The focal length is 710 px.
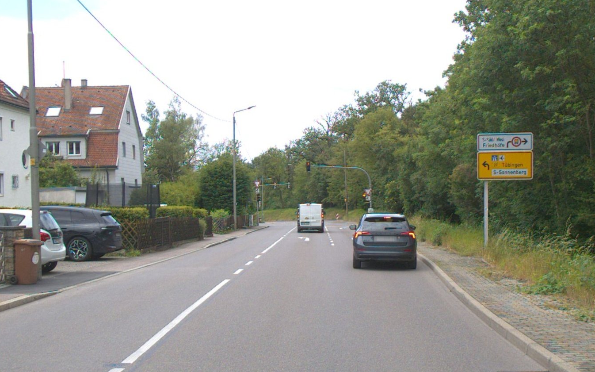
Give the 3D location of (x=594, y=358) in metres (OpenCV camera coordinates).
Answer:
(3.07, 1.70, 7.32)

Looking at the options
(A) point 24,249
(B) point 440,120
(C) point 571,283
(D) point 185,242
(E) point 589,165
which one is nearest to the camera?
(C) point 571,283

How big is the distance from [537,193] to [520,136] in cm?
425

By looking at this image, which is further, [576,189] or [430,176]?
[430,176]

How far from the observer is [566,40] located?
74.4 ft

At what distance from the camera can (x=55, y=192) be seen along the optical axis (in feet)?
147

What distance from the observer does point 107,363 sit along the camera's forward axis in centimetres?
753

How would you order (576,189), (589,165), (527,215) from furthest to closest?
(527,215), (576,189), (589,165)

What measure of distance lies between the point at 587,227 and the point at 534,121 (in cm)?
442

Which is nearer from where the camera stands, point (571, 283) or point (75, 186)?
point (571, 283)

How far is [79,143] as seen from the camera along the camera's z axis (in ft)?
194

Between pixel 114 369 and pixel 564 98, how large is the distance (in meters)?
22.5

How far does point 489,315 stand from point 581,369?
3611mm

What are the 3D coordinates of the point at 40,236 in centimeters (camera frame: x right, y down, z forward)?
(-583, 110, 1620)

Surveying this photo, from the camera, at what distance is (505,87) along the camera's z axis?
90.2ft

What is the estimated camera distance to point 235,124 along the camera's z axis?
182 feet

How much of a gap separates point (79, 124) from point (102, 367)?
186 ft

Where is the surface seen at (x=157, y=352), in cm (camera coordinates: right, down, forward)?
(-159, 180, 808)

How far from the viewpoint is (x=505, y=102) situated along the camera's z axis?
2642cm

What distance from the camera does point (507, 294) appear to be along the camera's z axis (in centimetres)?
1284

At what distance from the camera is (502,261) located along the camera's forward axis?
18791 mm

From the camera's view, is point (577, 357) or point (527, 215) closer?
point (577, 357)

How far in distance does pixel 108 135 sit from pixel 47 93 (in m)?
9.11
